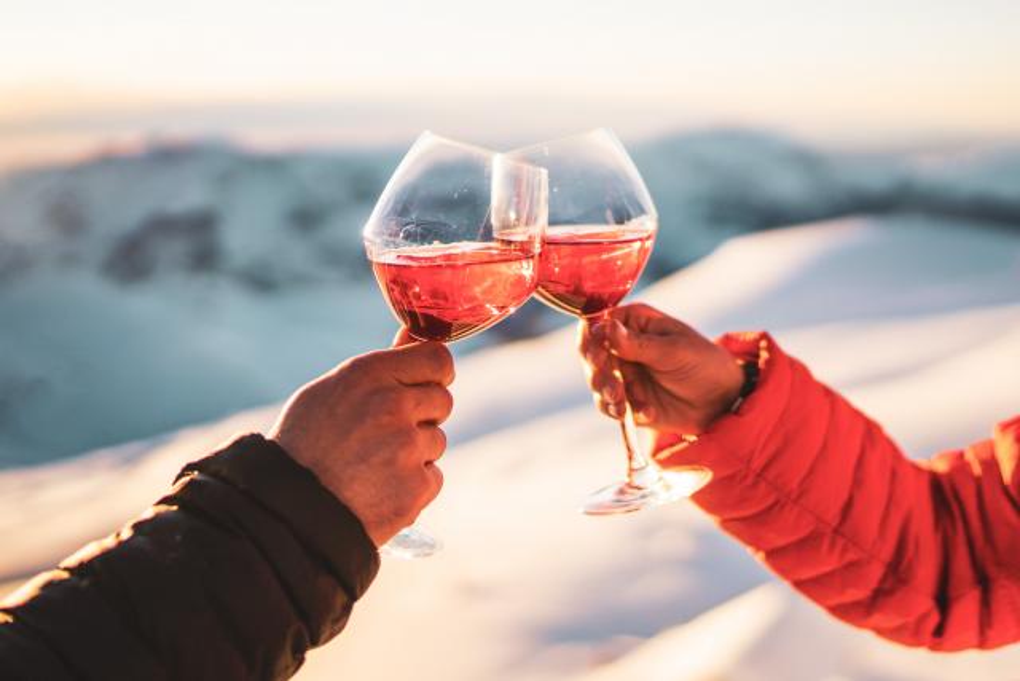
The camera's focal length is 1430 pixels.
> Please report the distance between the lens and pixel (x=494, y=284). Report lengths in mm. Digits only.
741
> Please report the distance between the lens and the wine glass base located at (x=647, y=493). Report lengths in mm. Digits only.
868
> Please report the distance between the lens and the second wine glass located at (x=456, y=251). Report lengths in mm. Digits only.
734
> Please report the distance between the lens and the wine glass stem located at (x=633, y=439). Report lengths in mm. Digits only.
887
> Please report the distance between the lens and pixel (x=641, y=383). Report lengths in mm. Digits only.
913
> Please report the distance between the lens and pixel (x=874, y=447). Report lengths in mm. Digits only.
903
